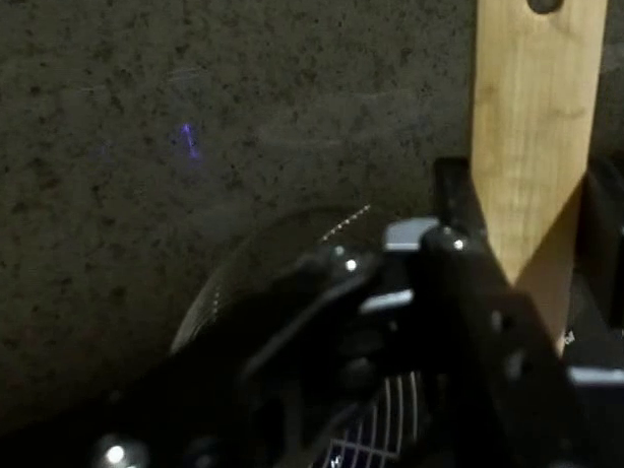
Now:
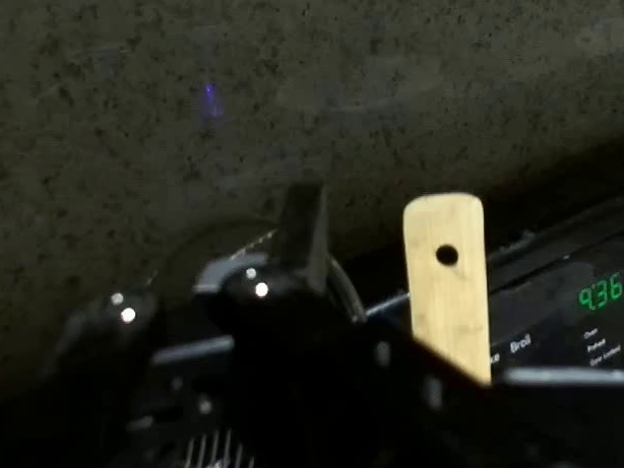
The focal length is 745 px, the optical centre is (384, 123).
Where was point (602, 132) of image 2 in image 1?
[610, 143]
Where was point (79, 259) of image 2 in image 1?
[125, 270]
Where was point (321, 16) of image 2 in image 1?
[355, 27]
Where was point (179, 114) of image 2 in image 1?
[222, 122]
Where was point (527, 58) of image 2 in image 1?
hidden
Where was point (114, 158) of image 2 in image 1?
[160, 166]
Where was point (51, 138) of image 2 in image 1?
[101, 145]
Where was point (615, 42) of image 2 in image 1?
[620, 55]
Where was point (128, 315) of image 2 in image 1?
on the gripper
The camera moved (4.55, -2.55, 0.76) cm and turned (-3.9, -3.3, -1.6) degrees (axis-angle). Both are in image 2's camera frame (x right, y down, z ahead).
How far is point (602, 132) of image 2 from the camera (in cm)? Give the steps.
In image 1: (610, 143)
Lens distortion: small
Corrected for the turn = (610, 143) rotated by (3.9, 3.3, 1.6) degrees = (658, 99)
Disparity in x = 658 - 602 = 56 px
Pixels from centre = 658 - 384 = 274 px
Depth = (focal length · move right - pixels from centre · move ahead) / disparity = (745 · 4.55 - 274 · 0.76) / 56 = (3389.75 - 208.24) / 56 = 3181.51 / 56 = 56.8 cm
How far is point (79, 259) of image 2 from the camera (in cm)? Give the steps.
In image 1: (125, 270)
Lens distortion: small
Corrected for the turn = (125, 270) rotated by (3.9, 3.3, 1.6) degrees = (171, 209)
Disparity in x = 171 - 79 = 92 px
Pixels from centre = 171 - 384 = -213 px
Depth = (focal length · move right - pixels from centre · move ahead) / disparity = (745 · 4.55 - (-213) · 0.76) / 92 = (3389.75 - (-161.88)) / 92 = 3551.63 / 92 = 38.6 cm
